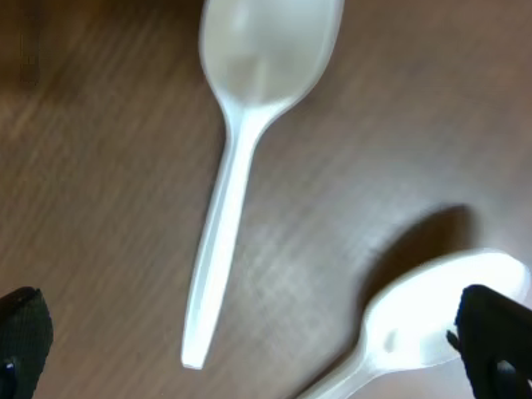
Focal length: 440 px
Laterally, the white plastic spoon at pixel (411, 313) lies away from the gripper tips by 0.060 metres right.
Ignoring sideways offset, the white plastic spoon at pixel (411, 313) is ahead of the fingertips along the gripper's pointing direction by 0.048 metres.
